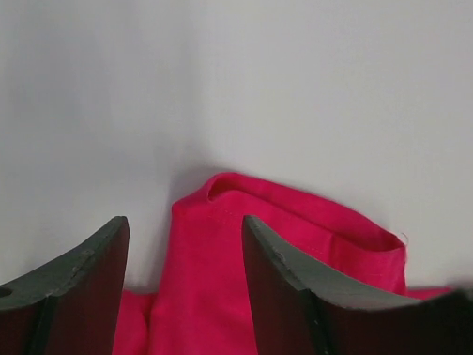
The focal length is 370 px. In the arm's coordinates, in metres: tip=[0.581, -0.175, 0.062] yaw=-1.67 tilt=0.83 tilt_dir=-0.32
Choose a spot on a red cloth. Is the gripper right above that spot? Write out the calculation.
Red cloth: pixel (183, 344)
Where the gripper would land: (159, 207)
Gap right in the image ≈ 0.010 m
Gap up in the image ≈ -0.073 m
Image right, in the arm's axes = (cos(yaw), sin(yaw)) = (cos(-1.67), sin(-1.67)) = (-0.099, -0.995)
Image up, in the arm's axes = (-sin(yaw), cos(yaw)) = (0.995, -0.099)
Move = gap right · image right + gap up · image up = 0.010 · (-0.099, -0.995) + (-0.073) · (0.995, -0.099) = (-0.074, -0.003) m
New position = tip + move = (0.581, -0.175) + (-0.074, -0.003) = (0.507, -0.178) m
Length of the move = √((-0.074)² + (-0.003)²) = 0.074 m
Lined up (within 0.02 m)? 0.074 ≥ 0.02, so no
